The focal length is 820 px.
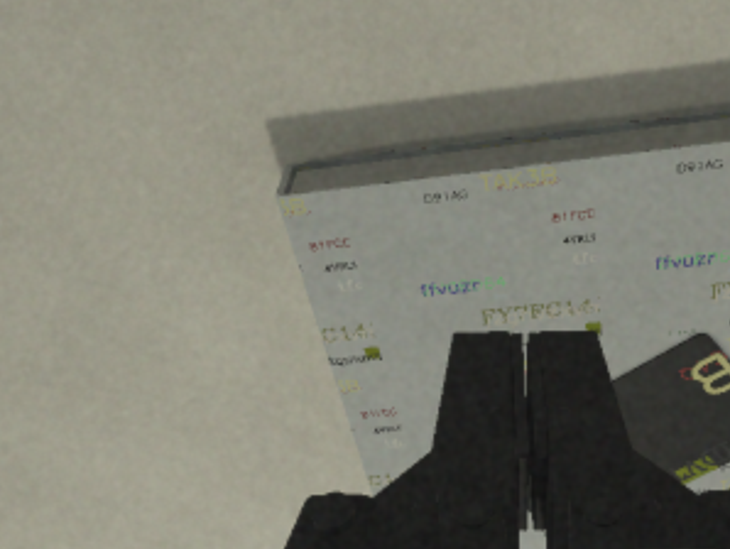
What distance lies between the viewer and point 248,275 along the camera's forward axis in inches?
9.69

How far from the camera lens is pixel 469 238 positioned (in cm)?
21.1

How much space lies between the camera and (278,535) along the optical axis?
0.321 m

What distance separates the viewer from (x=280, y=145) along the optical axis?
0.219 metres

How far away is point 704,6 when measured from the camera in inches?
7.20

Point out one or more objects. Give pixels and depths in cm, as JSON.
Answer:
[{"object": "card", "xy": [694, 410], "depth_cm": 24.0}, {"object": "book", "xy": [586, 258], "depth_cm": 21.1}]

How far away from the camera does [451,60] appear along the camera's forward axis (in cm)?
19.9
